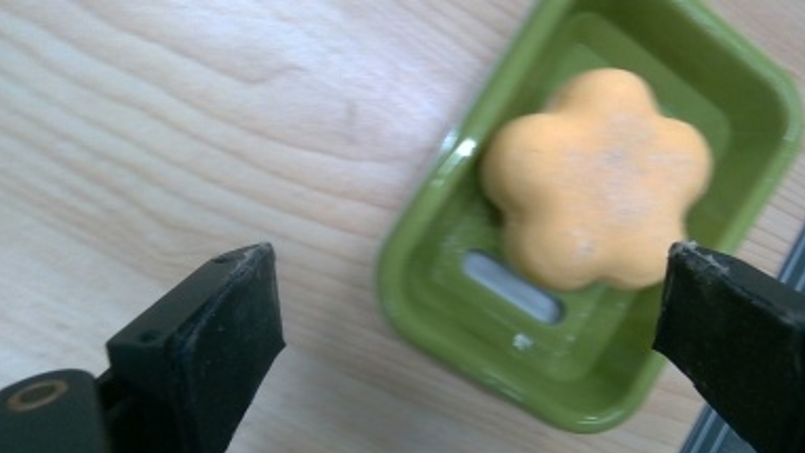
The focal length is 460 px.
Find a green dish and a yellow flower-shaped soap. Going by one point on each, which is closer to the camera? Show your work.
Green dish: at (576, 371), depth ≈ 16.4 cm
Yellow flower-shaped soap: at (597, 165), depth ≈ 13.1 cm
Comparison: 13.1 < 16.4
Closer: yellow flower-shaped soap
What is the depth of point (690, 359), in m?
0.087
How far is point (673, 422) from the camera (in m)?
0.185
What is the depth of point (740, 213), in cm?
14.6
